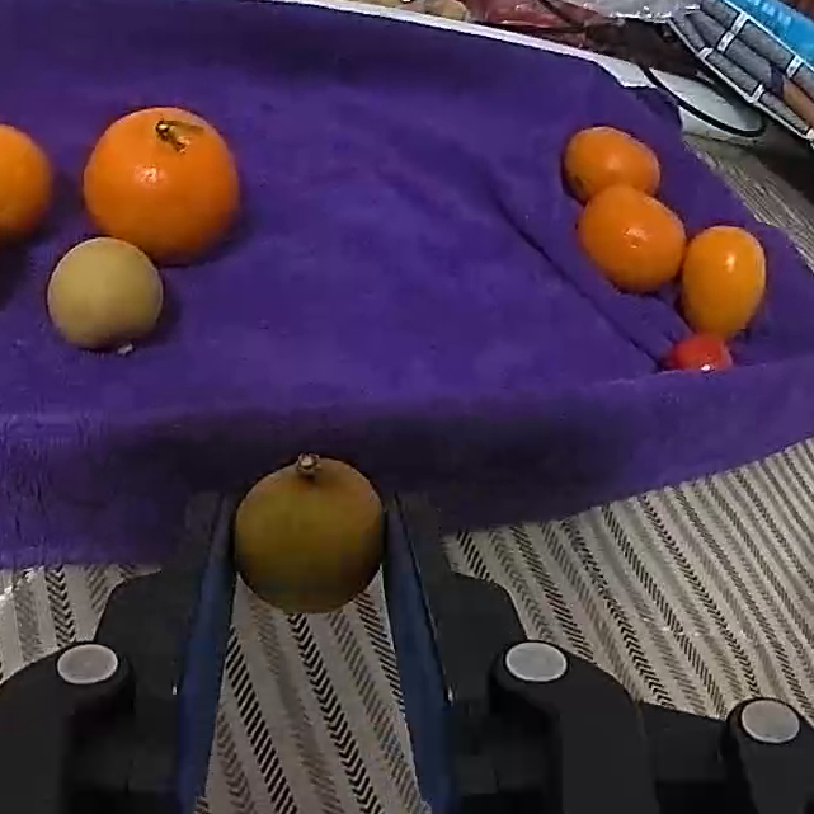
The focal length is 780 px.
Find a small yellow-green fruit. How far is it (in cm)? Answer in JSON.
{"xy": [310, 537], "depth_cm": 10.7}
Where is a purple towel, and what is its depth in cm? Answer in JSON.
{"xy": [381, 258], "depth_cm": 24.2}
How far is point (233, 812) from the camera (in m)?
0.12
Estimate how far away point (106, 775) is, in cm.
6.4
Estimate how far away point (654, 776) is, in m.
0.06
